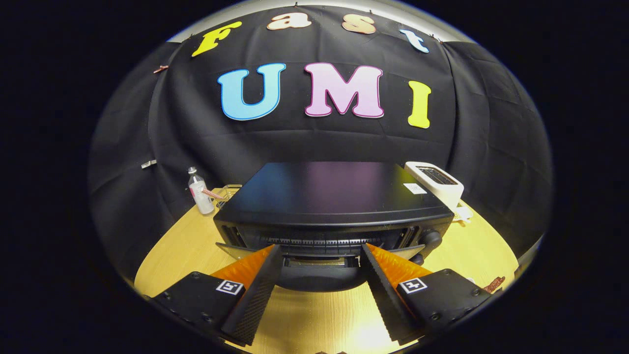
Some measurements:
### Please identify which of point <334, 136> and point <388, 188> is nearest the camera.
Point <388, 188>.

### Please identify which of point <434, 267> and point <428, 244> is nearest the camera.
Point <428, 244>.

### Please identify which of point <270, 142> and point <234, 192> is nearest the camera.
Point <234, 192>.

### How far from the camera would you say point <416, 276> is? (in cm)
It's roughly 7.2 cm from the lens.

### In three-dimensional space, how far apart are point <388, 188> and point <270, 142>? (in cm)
~56.1 cm

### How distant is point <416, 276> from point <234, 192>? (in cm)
Best guess: 50.9 cm.

